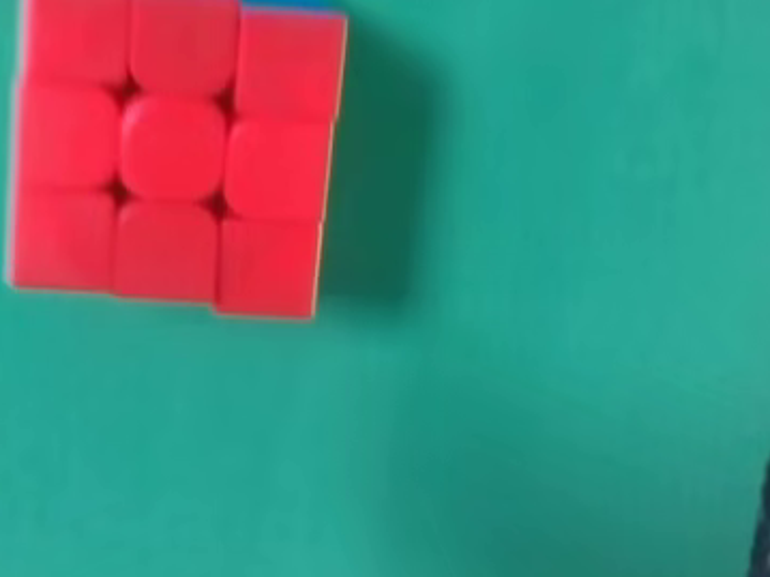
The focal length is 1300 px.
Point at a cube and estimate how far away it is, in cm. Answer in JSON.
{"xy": [174, 146], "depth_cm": 24.0}
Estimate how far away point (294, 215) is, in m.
0.245
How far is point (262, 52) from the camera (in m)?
0.237
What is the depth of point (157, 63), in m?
0.237
